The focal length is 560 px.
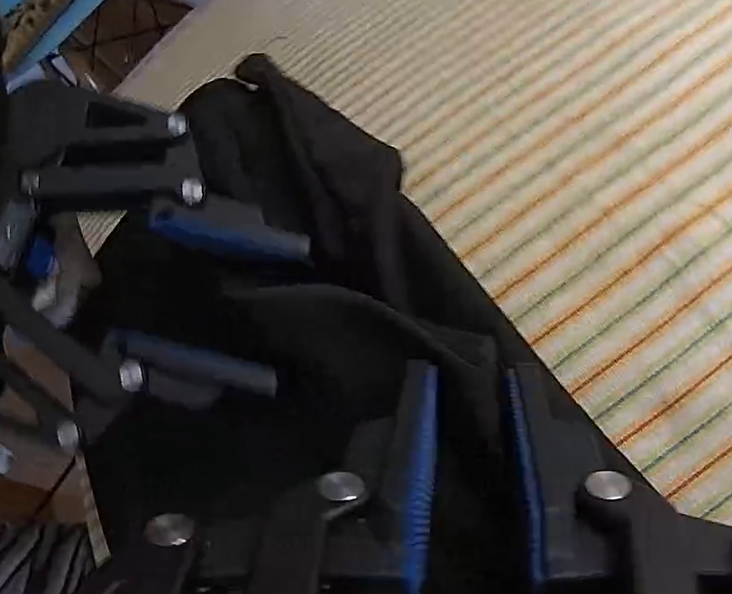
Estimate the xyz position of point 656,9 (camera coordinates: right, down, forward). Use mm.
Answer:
(122, -124, 192)

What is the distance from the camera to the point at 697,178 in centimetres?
15.5

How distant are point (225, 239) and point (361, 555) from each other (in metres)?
0.12

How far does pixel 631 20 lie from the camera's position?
19.7 centimetres

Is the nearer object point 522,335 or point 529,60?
point 522,335

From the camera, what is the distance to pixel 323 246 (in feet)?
0.62

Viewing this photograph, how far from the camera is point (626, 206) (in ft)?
0.53

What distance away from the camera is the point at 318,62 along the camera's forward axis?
0.917ft

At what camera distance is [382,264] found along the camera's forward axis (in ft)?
0.57

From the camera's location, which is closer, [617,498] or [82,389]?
[617,498]

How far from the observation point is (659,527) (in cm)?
6.4

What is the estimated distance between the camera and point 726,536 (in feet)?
0.21

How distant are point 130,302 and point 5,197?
0.10 meters

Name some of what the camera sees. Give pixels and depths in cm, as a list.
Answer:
- pants (369,246): 17.9 cm

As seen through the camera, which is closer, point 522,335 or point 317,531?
point 317,531

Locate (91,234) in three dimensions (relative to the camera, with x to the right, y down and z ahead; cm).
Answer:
(-16.0, -3.2, 29.2)

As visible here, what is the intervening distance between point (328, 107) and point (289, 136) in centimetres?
2.2

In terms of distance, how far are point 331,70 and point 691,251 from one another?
200 millimetres
